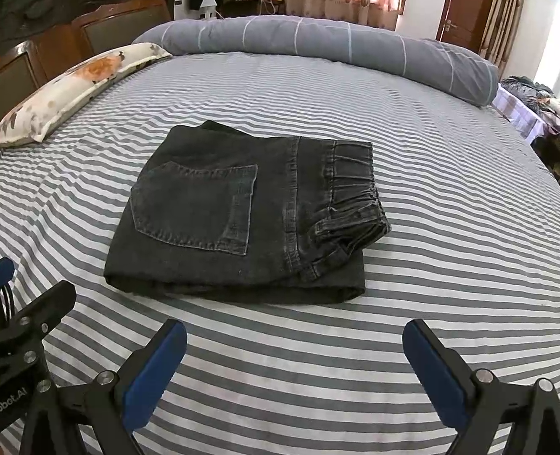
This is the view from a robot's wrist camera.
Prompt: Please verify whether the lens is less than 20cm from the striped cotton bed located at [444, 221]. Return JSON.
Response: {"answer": false}

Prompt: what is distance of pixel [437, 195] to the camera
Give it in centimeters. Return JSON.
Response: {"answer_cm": 31.0}

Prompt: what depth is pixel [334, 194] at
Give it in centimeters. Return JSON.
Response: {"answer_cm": 24.8}

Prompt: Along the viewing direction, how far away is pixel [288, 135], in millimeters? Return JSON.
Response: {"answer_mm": 376}

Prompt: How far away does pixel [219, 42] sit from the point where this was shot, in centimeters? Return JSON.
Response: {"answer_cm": 77.1}

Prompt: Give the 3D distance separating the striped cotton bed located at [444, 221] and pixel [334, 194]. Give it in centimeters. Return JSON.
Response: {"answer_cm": 15.7}

